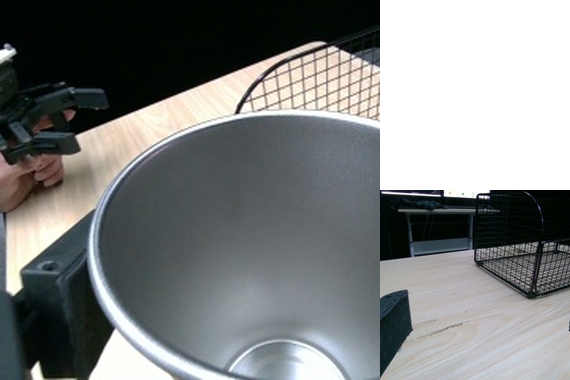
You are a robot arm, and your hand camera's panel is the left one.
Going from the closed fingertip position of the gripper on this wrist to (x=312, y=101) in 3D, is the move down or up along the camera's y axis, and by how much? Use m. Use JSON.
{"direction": "up", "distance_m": 0.140}

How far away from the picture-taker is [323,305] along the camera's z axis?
0.392 ft

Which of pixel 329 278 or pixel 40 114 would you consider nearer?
pixel 329 278

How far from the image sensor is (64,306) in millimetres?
66

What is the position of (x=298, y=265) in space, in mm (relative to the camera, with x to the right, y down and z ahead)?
(39, 27, 120)

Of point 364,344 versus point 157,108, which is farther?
point 157,108

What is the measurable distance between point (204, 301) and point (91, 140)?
0.507 m

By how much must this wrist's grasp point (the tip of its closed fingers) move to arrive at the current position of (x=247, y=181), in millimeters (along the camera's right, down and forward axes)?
(-8, -9, 1)

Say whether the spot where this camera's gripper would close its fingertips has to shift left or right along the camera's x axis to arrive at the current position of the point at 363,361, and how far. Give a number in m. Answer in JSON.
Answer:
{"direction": "right", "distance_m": 0.026}

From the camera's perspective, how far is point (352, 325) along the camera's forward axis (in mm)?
109

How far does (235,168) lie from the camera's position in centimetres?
10.6

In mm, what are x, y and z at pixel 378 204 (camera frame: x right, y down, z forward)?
(54, 4, 91)

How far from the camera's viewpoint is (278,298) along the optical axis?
128mm

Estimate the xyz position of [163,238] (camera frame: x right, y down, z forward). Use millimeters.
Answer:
(-7, 13, 95)

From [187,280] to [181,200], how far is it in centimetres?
2.4

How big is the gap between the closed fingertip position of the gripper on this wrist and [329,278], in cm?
3.3

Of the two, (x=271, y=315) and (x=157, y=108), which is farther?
(x=157, y=108)

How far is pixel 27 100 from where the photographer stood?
441 millimetres

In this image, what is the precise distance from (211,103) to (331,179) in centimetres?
48.6

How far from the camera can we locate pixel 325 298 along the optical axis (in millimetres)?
118

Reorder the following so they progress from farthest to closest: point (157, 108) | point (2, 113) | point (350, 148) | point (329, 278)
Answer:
point (157, 108) → point (2, 113) → point (329, 278) → point (350, 148)

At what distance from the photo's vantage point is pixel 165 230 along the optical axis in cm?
9.5

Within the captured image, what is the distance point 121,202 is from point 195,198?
2.5 centimetres

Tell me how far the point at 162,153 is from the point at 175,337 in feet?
0.165

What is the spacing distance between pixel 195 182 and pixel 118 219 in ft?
0.089

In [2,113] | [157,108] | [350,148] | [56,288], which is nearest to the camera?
[56,288]

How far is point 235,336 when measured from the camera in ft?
0.416
